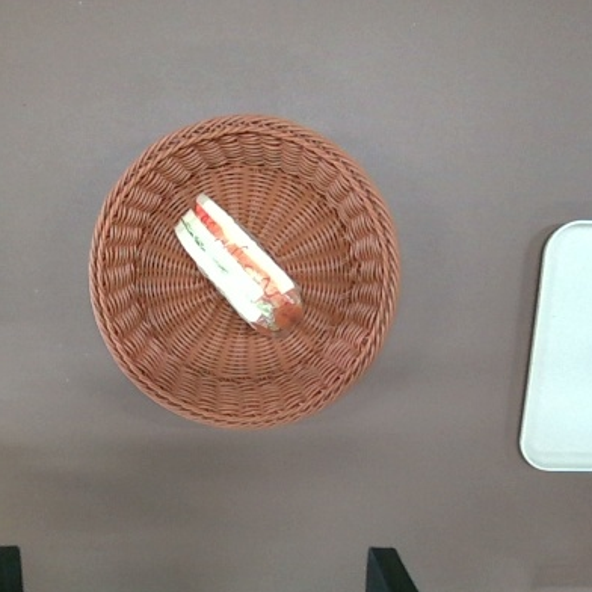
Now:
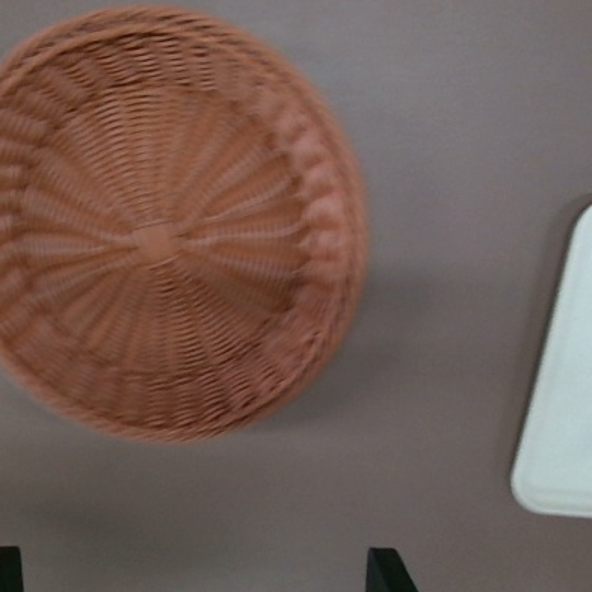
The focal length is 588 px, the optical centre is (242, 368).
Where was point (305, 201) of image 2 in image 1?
[351, 241]
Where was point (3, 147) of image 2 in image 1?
[132, 214]
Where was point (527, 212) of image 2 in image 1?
[509, 240]
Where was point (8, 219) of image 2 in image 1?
[131, 266]
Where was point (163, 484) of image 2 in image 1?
[245, 471]
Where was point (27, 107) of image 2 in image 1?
[152, 186]
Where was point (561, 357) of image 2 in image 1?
[546, 346]
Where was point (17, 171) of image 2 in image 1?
[139, 231]
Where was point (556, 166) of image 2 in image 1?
[526, 208]
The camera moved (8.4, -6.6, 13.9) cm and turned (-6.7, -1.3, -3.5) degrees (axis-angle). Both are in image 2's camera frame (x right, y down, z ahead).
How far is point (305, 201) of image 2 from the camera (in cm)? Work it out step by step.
Match in image 1: (351, 241)
Lens distortion: small
With the camera's turn undone = (351, 241) rotated by (6.7, 1.3, 3.5) degrees = (379, 174)
Parallax in x = 379 − 305 = 74 px
Pixels from centre = 379 − 242 = 137 px
Depth = (focal length × move right − pixels from centre × move ahead) ÷ parallax = (588 × 8.4 − 137 × 13.9) ÷ 74 = (4939.2 − 1904.3) ÷ 74 = 3034.9 ÷ 74 = 41.0 cm
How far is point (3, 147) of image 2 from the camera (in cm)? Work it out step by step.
Match in image 1: (132, 214)
Lens distortion: small
With the camera's turn undone = (132, 214) rotated by (6.7, 1.3, 3.5) degrees = (154, 132)
Parallax in x = 154 − 3 = 151 px
Pixels from centre = 154 − 242 = -88 px
Depth = (focal length × move right − pixels from centre × move ahead) ÷ parallax = (588 × 8.4 − (-88) × 13.9) ÷ 151 = (4939.2 − (-1223.2)) ÷ 151 = 6162.4 ÷ 151 = 40.8 cm
